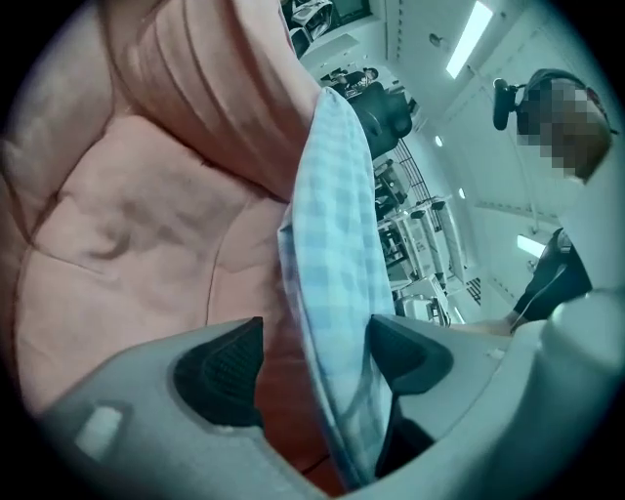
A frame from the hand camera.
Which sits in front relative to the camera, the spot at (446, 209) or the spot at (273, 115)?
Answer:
The spot at (273, 115)
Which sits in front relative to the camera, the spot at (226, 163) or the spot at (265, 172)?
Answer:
The spot at (226, 163)
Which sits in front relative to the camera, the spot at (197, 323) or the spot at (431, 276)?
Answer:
The spot at (197, 323)
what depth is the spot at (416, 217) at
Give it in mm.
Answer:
Around 2323 mm
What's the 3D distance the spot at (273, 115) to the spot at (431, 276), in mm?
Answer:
Around 298 mm
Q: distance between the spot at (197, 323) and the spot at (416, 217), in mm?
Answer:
Around 2990 mm
